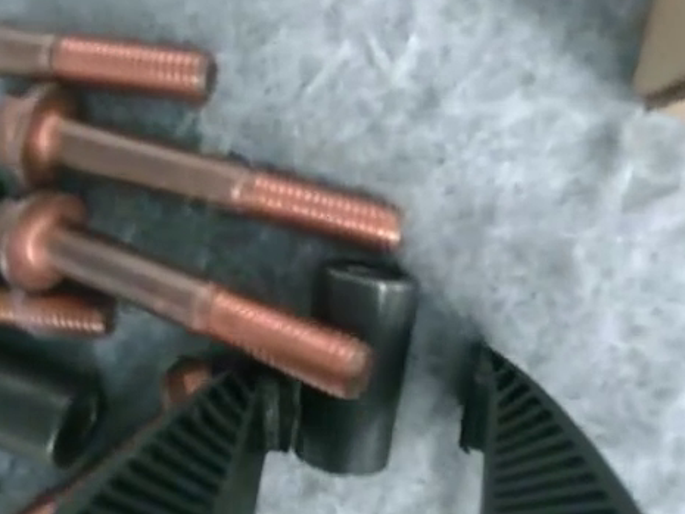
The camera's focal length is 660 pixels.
Prompt: For this image, determine the depth of the short black sleeve at pixel column 363, row 427. Report lengths in centimeters. Number only.
Response: 12.6

Prompt: For this image, determine the depth of the point at column 287, row 280. Report lengths in centimeters. Number only.
Response: 13.5

Prompt: For this image, determine the depth of the point at column 187, row 217. Report lengths in centimeters. Number only.
Response: 13.6

Prompt: For this image, determine the depth of the point at column 645, row 351. Report lengths in centimeters. Number only.
Response: 12.6

Prompt: For this image, determine the depth of the point at column 164, row 61. Report lengths in centimeters. Number only.
Response: 12.3

